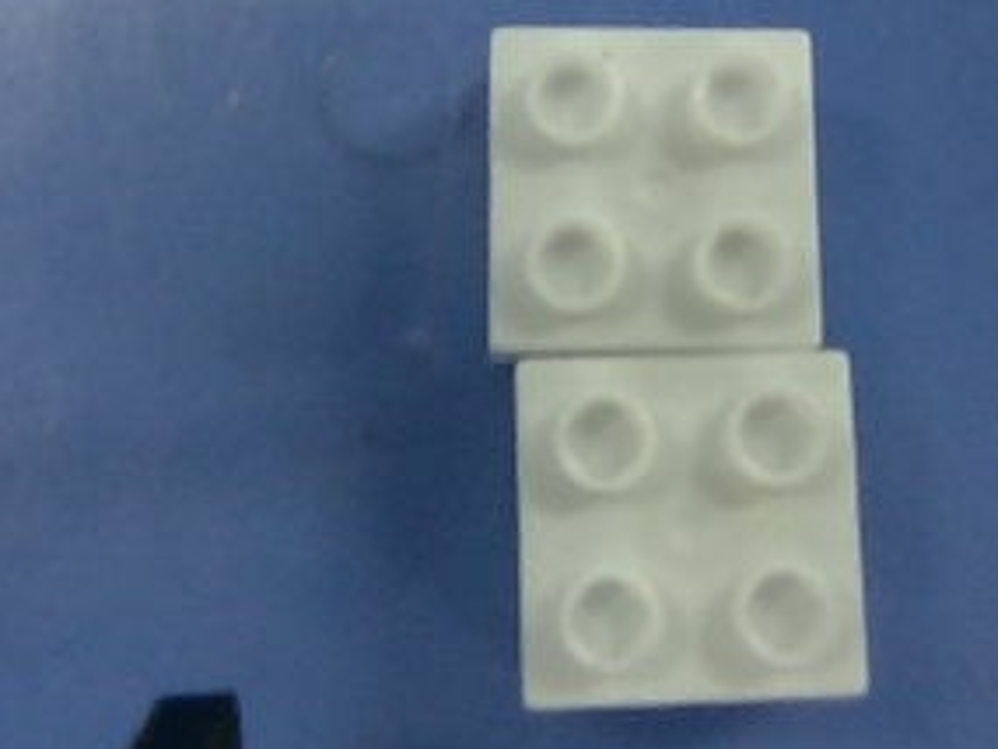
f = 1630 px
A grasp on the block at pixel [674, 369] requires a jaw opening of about 3.1 cm.
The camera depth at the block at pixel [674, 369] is 15.3 cm.
